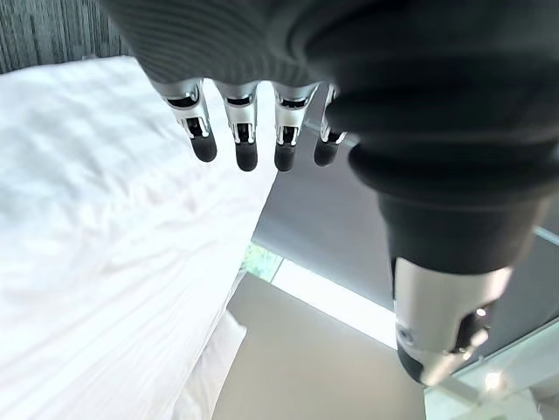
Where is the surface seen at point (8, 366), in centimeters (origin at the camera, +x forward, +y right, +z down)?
(20.7, -21.4, 10.9)

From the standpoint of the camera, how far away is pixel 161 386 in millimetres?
859

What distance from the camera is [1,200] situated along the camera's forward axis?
179 mm

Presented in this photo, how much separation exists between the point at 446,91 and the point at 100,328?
0.39 metres

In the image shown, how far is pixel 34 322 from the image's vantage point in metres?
0.21

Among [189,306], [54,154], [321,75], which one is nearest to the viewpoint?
[321,75]

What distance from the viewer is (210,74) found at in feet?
0.26

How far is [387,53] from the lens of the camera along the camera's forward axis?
4.8 centimetres

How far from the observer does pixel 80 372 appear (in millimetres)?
323

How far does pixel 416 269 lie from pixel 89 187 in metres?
0.26

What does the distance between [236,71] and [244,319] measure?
1746 mm

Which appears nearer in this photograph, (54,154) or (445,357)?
(445,357)

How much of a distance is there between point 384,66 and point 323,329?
1929 mm

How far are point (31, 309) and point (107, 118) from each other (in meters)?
0.18

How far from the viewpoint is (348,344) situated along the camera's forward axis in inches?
70.91

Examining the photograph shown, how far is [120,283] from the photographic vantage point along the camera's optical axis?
305 mm

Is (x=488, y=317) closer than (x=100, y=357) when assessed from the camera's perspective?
Yes

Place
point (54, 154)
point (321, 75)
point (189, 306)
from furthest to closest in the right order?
point (189, 306) → point (54, 154) → point (321, 75)

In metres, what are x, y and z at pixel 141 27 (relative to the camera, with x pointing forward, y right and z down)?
(0.064, -0.034, -0.046)

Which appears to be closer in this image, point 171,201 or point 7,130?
point 7,130

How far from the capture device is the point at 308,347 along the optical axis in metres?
1.70

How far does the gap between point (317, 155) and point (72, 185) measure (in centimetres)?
19.7

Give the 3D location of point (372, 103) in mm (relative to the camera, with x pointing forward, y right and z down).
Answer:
(55, 18, -25)
